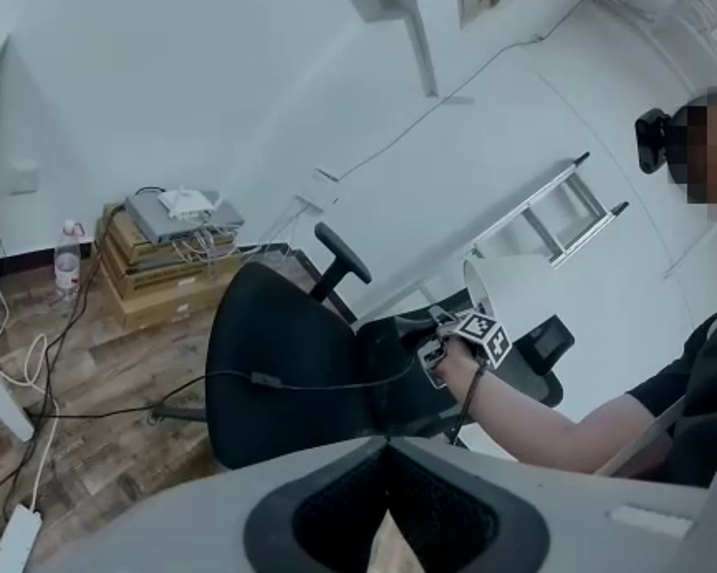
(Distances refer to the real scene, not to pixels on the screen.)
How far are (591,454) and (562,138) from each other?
5.639ft

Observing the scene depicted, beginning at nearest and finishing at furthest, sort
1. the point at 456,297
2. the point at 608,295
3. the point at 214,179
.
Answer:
the point at 456,297, the point at 214,179, the point at 608,295

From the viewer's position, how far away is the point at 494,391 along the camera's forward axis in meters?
0.352

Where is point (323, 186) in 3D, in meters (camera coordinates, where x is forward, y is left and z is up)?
(1.482, 0.213, 0.605)

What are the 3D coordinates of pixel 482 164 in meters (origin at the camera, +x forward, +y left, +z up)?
(1.343, -0.725, 0.750)

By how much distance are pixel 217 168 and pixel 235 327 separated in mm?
849

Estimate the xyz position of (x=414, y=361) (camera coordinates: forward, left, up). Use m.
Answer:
(0.743, -0.175, -0.234)

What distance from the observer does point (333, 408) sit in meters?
0.557

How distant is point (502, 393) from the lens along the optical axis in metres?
0.346

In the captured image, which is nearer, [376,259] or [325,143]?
[325,143]

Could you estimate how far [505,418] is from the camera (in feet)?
1.057

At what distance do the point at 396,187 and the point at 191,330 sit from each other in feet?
4.413

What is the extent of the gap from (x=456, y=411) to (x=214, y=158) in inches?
50.35

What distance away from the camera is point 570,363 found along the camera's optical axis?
129.4 cm

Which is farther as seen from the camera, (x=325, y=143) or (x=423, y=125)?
(x=423, y=125)

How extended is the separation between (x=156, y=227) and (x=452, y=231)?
1458mm

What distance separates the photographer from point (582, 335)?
124.4 cm

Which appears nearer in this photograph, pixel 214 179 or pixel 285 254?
pixel 214 179

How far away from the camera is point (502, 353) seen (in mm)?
394

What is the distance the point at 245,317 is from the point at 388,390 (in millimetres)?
461

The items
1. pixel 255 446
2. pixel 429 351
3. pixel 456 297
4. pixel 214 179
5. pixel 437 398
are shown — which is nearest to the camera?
pixel 255 446

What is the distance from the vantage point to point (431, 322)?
1.735 feet

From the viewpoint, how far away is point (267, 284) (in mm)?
633
